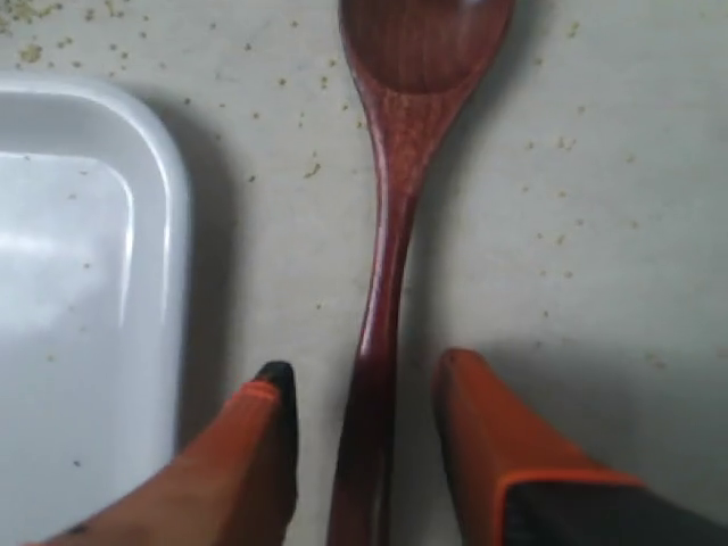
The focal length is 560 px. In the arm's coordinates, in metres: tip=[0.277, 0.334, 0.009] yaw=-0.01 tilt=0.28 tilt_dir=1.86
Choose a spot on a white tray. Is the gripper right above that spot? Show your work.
White tray: pixel (94, 201)
Where the gripper would land: (369, 407)
Error right in the picture: about -0.069 m
Error up in the picture: about 0.042 m
Picture right, in the arm's axes = (cos(yaw), sin(yaw)) = (cos(-0.01), sin(-0.01)) = (1.000, -0.010)
Picture up, in the arm's axes = (-sin(yaw), cos(yaw)) = (0.010, 1.000)
Move = error right * picture right + error up * picture up = -0.069 * (1.000, -0.010) + 0.042 * (0.010, 1.000) = (-0.069, 0.043) m
Target = tip + move = (0.277, 0.334) + (-0.069, 0.043) = (0.208, 0.377) m
Distance to move = sqrt((-0.069)^2 + 0.043^2) = 0.081 m
Lined up (within 0.02 m)? 0.081 >= 0.02, so no
